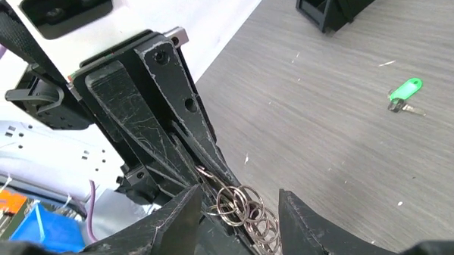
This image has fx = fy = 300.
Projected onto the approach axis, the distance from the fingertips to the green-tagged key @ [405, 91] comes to 279 millimeters.
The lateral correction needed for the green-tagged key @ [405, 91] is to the right.
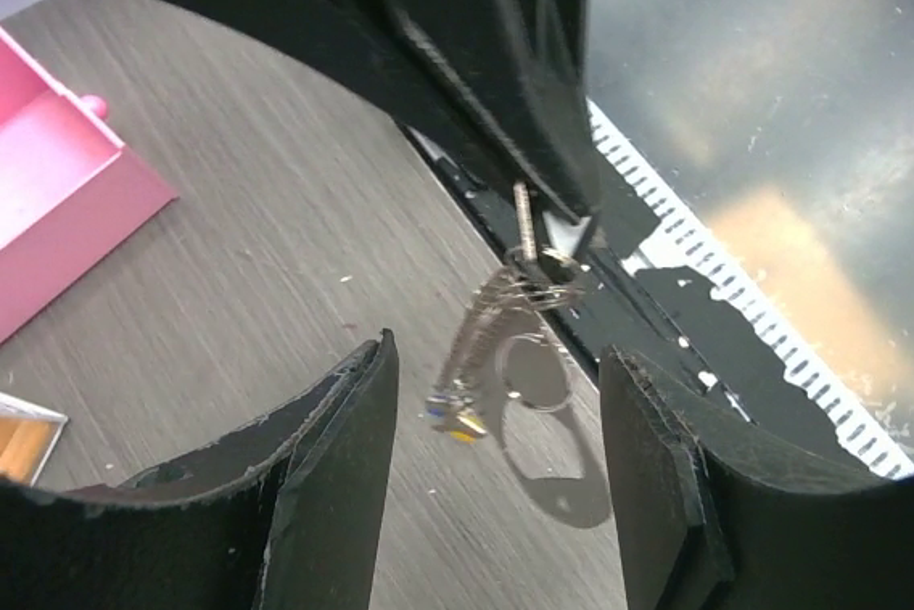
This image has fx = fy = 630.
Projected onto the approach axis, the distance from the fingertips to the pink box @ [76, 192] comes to 213 millimeters.
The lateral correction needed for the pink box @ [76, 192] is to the left.
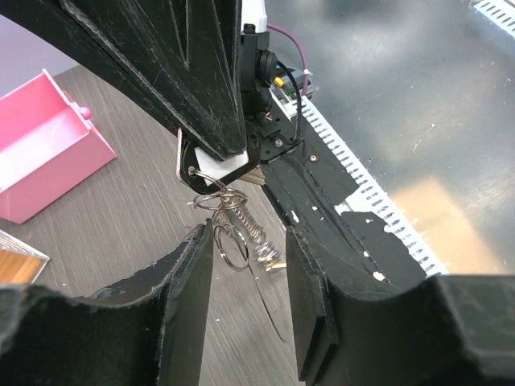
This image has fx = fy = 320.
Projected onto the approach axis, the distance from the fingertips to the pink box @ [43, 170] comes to 205 millimeters.
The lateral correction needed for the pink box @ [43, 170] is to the left.
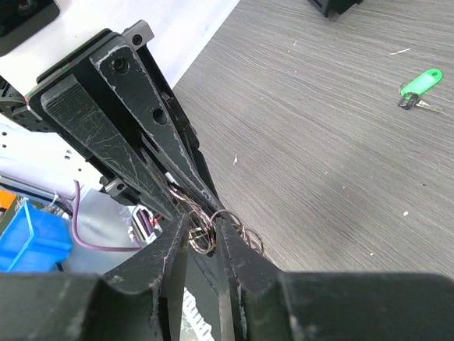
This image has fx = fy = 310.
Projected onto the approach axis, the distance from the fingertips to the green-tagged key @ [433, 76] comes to 278 millimeters.
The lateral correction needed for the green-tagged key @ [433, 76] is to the right.
